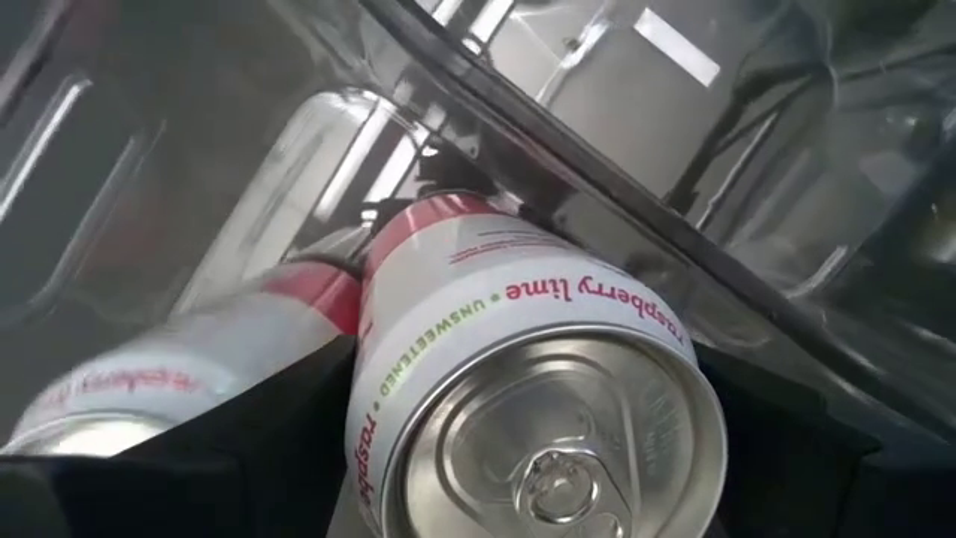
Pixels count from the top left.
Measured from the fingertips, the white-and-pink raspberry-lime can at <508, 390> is 38 mm away.
